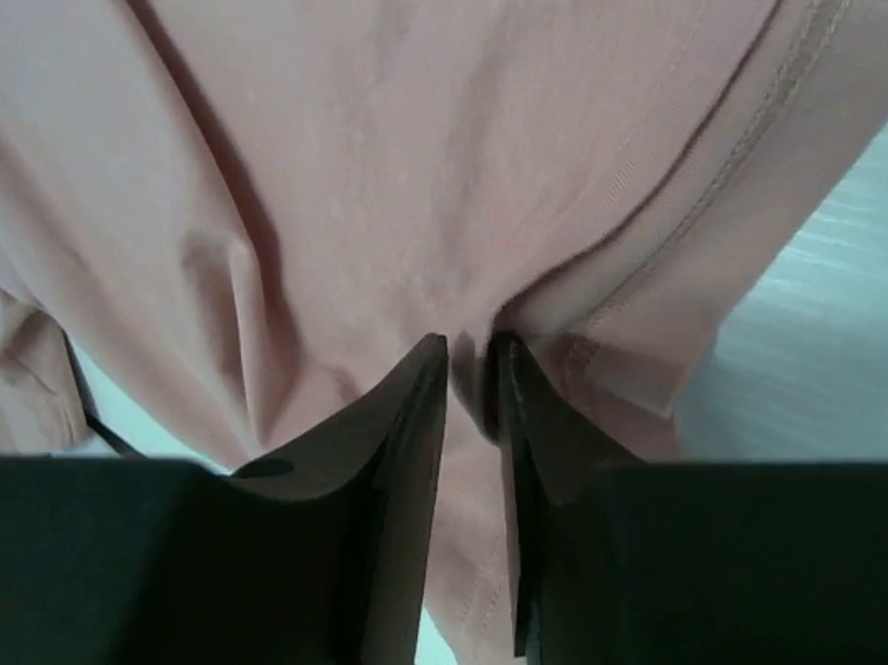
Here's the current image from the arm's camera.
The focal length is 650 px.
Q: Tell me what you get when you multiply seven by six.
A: Forty-two
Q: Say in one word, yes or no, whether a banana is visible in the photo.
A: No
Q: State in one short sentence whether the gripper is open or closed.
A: The gripper is nearly closed, with only a narrow gap between its fingertips.
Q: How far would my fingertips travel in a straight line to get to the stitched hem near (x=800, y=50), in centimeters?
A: 8.9
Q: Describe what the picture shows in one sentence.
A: A dark two-fingered gripper is at a fold of pinkish fabric with stitched edges, lying on a pale surface.
